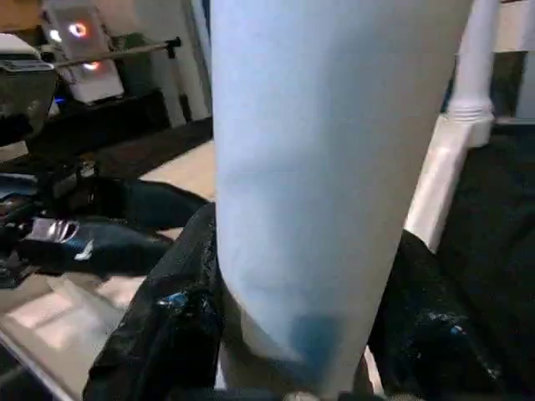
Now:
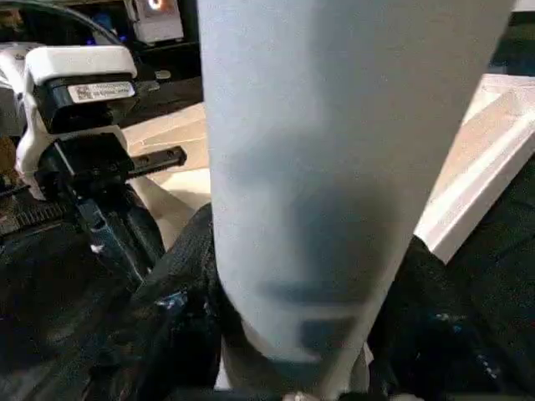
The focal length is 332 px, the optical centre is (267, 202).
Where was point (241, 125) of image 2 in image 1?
moved
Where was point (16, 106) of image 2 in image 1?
out of view
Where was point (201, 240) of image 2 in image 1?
on the gripper
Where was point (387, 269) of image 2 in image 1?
on the gripper
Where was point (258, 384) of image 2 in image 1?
on the gripper
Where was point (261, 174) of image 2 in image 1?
moved
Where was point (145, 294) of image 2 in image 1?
on the gripper
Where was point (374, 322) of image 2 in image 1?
on the gripper
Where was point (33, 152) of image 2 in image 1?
out of view
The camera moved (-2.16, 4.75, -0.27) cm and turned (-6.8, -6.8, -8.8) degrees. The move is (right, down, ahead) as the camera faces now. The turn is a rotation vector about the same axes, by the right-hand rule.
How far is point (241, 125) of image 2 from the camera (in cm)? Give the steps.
Match in image 1: it moved, so can't triangulate
Estimated depth ≈ 5.0 cm
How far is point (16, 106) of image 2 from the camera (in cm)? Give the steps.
Match in image 1: out of view, so can't triangulate
Estimated depth ≈ 24.1 cm
